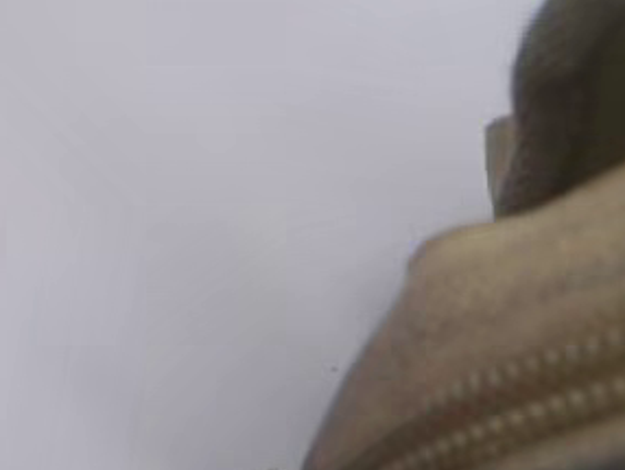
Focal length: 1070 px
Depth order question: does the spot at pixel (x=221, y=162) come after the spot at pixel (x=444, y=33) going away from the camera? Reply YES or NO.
NO

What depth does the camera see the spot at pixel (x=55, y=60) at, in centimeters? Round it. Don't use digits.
thirty-eight centimetres

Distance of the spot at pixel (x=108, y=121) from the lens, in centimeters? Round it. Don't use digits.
thirty-six centimetres

